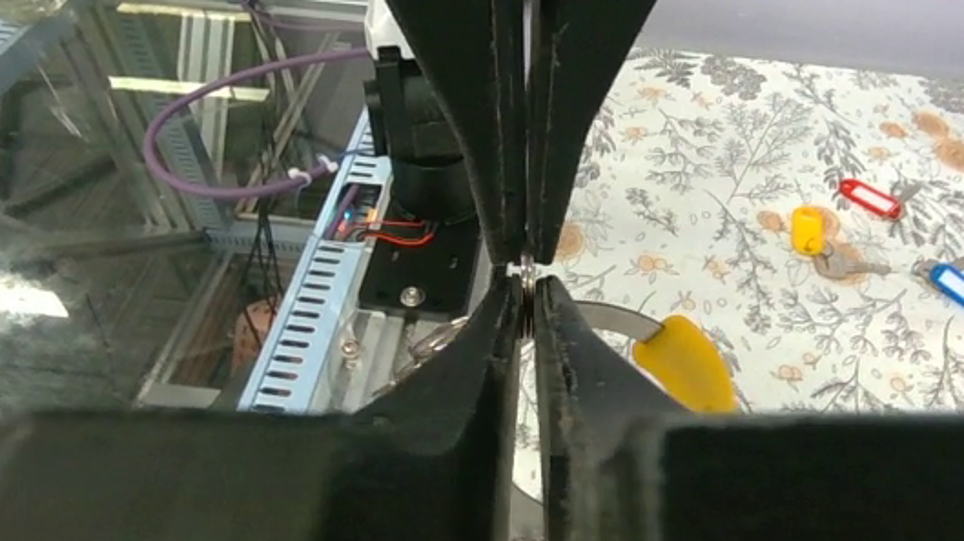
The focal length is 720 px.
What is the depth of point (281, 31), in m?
0.699
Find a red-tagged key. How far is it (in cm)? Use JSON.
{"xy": [857, 192], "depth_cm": 55.2}
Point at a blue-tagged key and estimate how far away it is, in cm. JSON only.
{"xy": [946, 275], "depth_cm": 49.2}
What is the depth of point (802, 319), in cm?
47.0
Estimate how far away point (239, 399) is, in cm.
41.3
